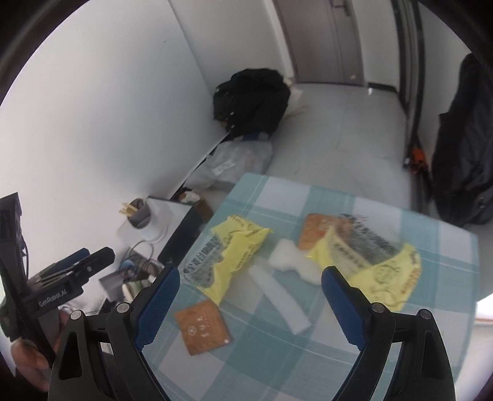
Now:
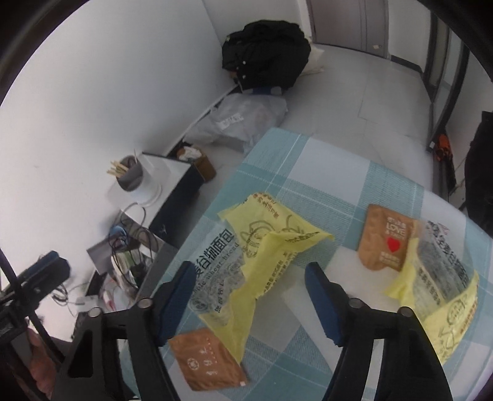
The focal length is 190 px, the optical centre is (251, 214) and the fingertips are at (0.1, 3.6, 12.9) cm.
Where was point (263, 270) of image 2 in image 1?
[235, 256]
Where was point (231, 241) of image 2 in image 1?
[217, 243]
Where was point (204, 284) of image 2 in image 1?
[200, 269]
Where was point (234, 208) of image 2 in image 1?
[219, 224]
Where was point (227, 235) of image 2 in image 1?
[215, 240]
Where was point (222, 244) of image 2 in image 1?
[212, 245]
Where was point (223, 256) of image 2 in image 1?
[213, 252]
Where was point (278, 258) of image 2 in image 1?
[244, 249]
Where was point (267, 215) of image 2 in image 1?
[238, 226]
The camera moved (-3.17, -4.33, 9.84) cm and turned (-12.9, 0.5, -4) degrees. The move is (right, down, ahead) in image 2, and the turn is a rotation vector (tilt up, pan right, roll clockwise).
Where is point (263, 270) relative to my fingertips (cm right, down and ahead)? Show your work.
Match in image 1: (235, 256)
Lens distortion: small
With the camera's turn undone = (235, 256) rotated by (12.9, -0.5, 4) degrees = (232, 211)
Shift in y = 211 - 270 = -59 px
Pixels from centre = 211 - 214 = -3 px
Depth = (focal length × move down - pixels from centre × move ahead) / shift = (190 × (-4.33) - (-3) × 9.84) / (-59) = (-822.7 - (-29.52)) / (-59) = -793.18 / (-59) = 13.4 cm
Right of the camera = (x - centre x) × depth / focal length = (263 - 251) × 13.4 / 190 = 0.8 cm
Down from the camera = (y - centre y) × depth / focal length = (270 - 214) × 13.4 / 190 = 3.9 cm
From the fingertips = (right, down, depth) - fingertips = (0.8, 3.9, 13.4) - (0.1, 3.6, 12.9) = (0.7, 0.3, 0.5) cm
Would the fingertips close on that exact spot? yes
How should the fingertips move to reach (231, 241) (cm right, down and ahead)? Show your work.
Match in image 1: (217, 243)
Lens distortion: small
With the camera's turn undone = (217, 243) rotated by (12.9, -0.5, 4) degrees = (215, 198)
Shift in y = 198 - 241 = -43 px
Pixels from centre = 198 - 214 = -16 px
Depth = (focal length × move down - pixels from centre × move ahead) / shift = (190 × (-4.33) - (-16) × 9.84) / (-43) = (-822.7 - (-157.44)) / (-43) = -665.26 / (-43) = 15.5 cm
Right of the camera = (x - centre x) × depth / focal length = (231 - 251) × 15.5 / 190 = -1.6 cm
Down from the camera = (y - centre y) × depth / focal length = (241 - 214) × 15.5 / 190 = 2.2 cm
From the fingertips = (right, down, depth) - fingertips = (-1.6, 2.2, 15.5) - (0.1, 3.6, 12.9) = (-1.7, -1.4, 2.6) cm
Would the fingertips close on that exact spot? no
